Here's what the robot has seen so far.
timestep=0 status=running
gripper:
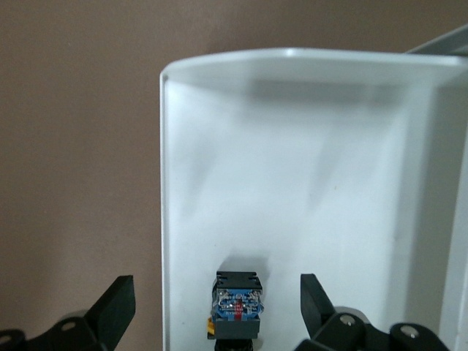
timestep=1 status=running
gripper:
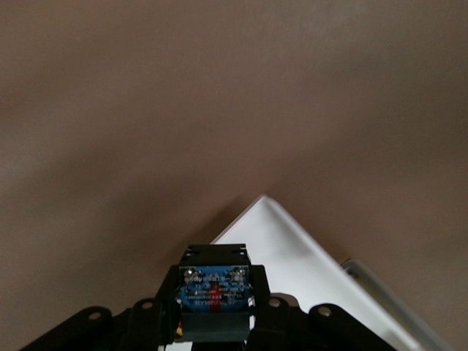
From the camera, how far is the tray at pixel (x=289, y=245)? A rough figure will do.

280mm

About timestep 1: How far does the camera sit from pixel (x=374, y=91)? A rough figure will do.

326mm

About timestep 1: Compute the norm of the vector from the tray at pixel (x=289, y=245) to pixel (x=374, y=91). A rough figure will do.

205mm

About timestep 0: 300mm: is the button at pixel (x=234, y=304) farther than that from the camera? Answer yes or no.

No

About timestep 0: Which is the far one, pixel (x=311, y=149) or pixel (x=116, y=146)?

Pixel (x=116, y=146)

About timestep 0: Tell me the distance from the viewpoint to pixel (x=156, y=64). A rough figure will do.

274mm

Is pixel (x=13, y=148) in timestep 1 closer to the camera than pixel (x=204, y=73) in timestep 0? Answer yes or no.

No

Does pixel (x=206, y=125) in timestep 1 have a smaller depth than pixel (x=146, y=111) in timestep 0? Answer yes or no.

No

